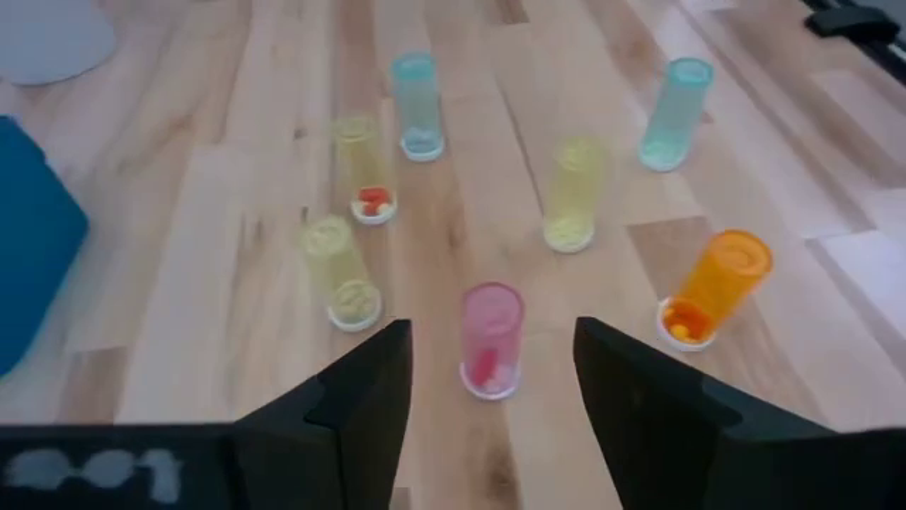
Can the hand, opened 5 cm, get around the pale yellow pill bottle located at <347, 289>? Return a boolean. true
Determine the physical width of the pink bottle located at <491, 306>. No need to be exact. The physical width of the pink bottle located at <491, 306> comes out to 2 cm.
Which one is closer up, the pink bottle located at <491, 306> or the pale yellow pill bottle located at <347, 289>? Of the pink bottle located at <491, 306> and the pale yellow pill bottle located at <347, 289>, the camera is closer to the pink bottle.
